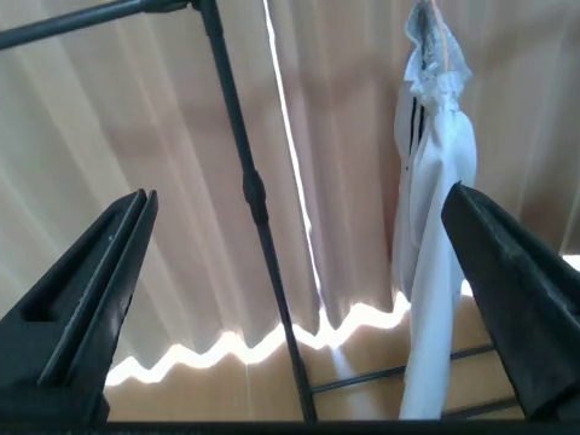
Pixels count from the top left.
Measured point to point, the surface at (27, 110) and the surface at (358, 196) are 72.2 cm apart.
The surface at (7, 253) and the surface at (145, 57) sit about 58.9 cm from each other.
Comparing the surface at (203, 207) and the surface at (145, 57), the more distant object is the surface at (203, 207).
From the camera's viewpoint, the closer of the surface at (529, 162) and the surface at (41, 180) is the surface at (41, 180).
The camera depth at the surface at (27, 110) is 69.9 cm.
The estimated depth of the surface at (358, 196) from the camera is 95.7 cm.
